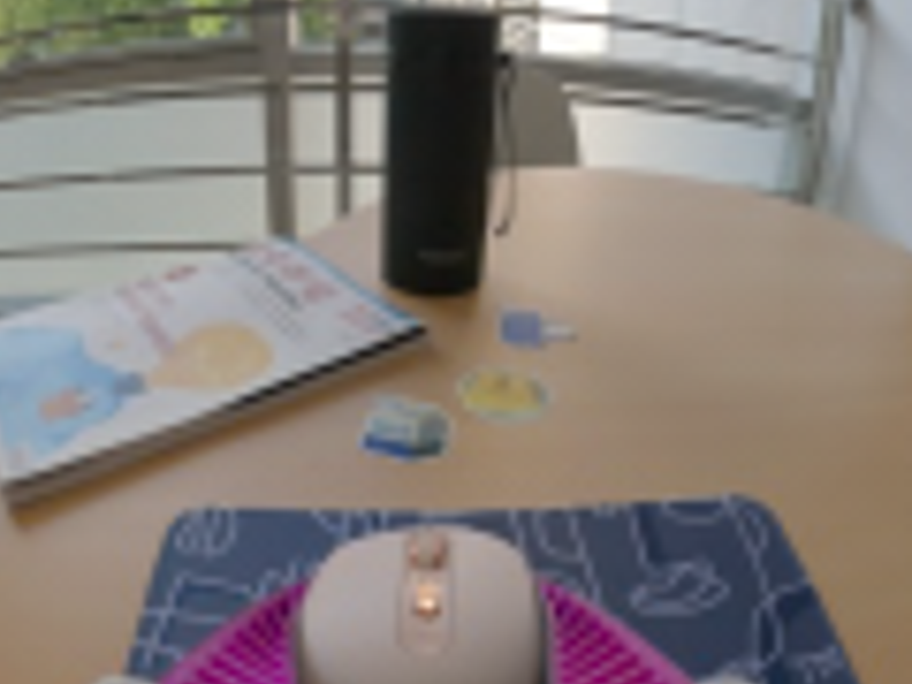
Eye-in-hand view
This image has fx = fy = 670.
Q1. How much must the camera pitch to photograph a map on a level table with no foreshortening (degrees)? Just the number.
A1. 58

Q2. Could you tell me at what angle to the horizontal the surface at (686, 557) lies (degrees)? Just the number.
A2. 0

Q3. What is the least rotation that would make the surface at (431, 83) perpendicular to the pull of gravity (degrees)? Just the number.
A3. 90

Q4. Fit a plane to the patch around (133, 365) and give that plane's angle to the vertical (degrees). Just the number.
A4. 90

